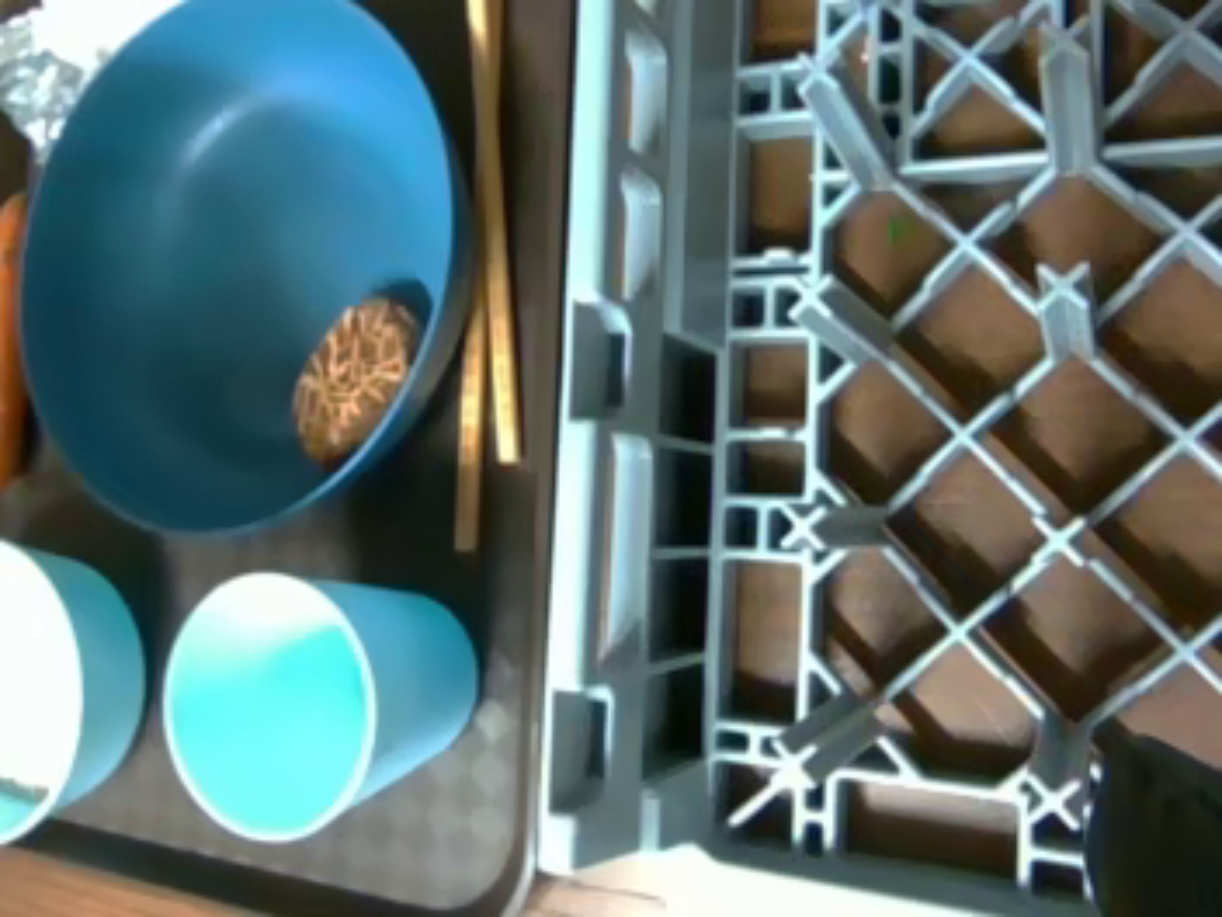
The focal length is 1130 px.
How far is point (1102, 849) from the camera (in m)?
0.090
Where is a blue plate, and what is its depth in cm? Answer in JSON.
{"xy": [244, 199], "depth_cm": 45.6}
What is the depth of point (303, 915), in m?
0.410
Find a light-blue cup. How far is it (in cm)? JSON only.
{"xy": [324, 672], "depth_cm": 39.4}
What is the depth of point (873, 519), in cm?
31.8
